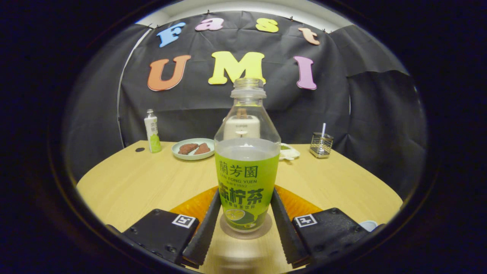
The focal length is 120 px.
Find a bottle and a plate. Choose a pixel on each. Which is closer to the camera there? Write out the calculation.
Bottle: pixel (247, 139), depth ≈ 9.2 cm
Plate: pixel (190, 157), depth ≈ 38.1 cm
Comparison: 9.2 < 38.1
Answer: bottle
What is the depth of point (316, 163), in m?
0.392
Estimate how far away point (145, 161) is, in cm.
34.0
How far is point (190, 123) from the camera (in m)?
0.622
